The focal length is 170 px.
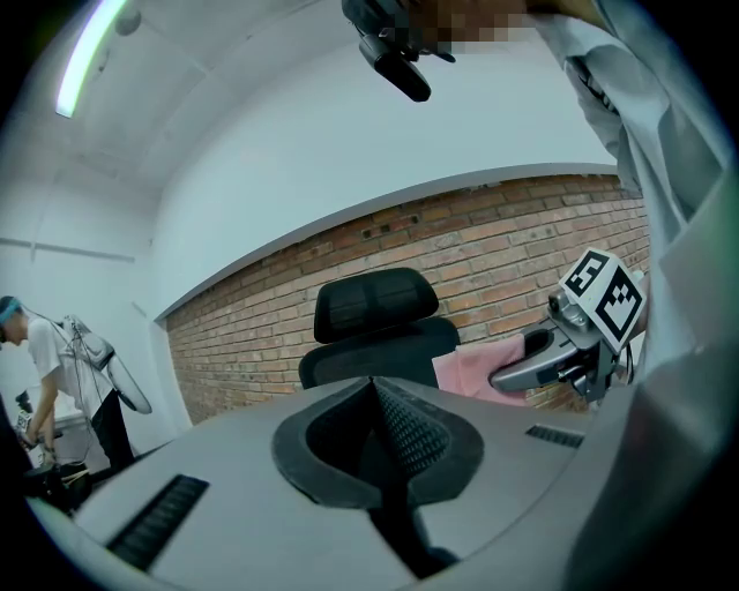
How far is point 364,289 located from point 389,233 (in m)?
0.286

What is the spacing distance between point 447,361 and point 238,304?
1.091m

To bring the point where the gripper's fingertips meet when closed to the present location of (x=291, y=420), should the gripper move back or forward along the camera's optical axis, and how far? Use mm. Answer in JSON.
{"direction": "back", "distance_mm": 52}

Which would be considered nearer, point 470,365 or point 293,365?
point 470,365

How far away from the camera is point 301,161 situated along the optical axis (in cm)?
62.1

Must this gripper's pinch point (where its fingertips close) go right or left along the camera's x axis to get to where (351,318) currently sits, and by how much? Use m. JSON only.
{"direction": "left", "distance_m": 0.059}

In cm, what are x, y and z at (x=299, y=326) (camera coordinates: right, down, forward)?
(-31.9, 15.3, 75.0)

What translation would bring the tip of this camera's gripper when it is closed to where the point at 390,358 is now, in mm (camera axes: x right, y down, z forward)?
(58, 155, 414)

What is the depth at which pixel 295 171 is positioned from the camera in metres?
0.628

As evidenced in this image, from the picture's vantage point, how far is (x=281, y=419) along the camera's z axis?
0.190ft

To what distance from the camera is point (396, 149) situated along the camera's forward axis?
0.513m

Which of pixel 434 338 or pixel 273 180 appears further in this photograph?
pixel 273 180

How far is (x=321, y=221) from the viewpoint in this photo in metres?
0.601

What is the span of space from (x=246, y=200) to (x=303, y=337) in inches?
29.18

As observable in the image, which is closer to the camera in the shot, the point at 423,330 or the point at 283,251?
the point at 423,330

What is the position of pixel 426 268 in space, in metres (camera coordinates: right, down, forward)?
(0.209, -0.089, 0.618)

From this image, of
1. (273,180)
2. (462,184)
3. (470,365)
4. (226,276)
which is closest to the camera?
(470,365)

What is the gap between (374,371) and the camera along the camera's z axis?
50.5 centimetres

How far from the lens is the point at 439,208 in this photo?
2.001 feet

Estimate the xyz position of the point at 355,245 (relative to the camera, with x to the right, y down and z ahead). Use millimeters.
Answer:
(-60, -194, 694)

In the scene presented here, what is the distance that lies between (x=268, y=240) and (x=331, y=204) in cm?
30.9

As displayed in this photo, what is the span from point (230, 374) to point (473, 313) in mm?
1396

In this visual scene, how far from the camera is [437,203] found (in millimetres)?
612

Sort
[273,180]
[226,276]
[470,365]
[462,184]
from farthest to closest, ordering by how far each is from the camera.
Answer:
[226,276]
[273,180]
[462,184]
[470,365]

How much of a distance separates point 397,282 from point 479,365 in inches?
13.73

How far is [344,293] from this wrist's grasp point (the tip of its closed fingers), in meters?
0.390

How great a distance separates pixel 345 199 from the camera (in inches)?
21.96
